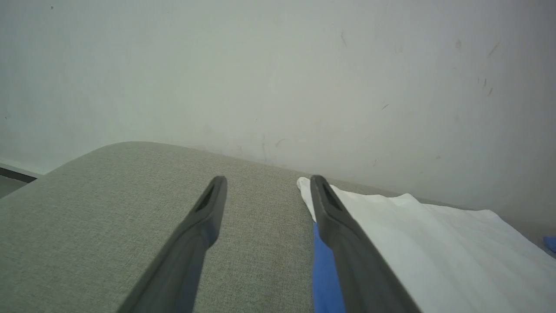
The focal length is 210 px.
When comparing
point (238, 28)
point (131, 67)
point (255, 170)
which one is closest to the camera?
point (255, 170)

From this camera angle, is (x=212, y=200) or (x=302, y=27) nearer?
(x=212, y=200)

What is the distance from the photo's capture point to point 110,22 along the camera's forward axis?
446mm

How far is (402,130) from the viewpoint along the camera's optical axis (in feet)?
1.492

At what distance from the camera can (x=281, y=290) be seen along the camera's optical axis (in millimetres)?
180

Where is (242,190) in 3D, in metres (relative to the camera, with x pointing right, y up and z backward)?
(-0.047, -0.054, -0.300)

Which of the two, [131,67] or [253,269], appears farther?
[131,67]

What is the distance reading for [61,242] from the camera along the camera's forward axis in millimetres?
194

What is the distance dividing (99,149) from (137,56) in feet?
0.747

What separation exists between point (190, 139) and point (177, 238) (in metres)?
0.519

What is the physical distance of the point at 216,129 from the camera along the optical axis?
52.5 centimetres

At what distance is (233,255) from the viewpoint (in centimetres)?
20.3

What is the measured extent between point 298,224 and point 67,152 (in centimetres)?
79.1

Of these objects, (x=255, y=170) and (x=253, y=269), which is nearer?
(x=253, y=269)

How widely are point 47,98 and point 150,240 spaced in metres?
0.672

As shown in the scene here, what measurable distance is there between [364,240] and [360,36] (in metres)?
0.419

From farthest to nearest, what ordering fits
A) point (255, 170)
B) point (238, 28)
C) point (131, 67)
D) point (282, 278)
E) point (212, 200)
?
point (131, 67) > point (238, 28) > point (255, 170) > point (282, 278) > point (212, 200)

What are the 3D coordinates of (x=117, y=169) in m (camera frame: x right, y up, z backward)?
(-0.233, -0.027, -0.311)

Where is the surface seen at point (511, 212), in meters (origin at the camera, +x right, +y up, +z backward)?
(0.591, -0.153, -0.502)

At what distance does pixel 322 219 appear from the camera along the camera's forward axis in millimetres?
82

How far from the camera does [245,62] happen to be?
44.2 cm

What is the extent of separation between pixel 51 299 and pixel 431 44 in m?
0.593

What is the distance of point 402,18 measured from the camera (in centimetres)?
36.4
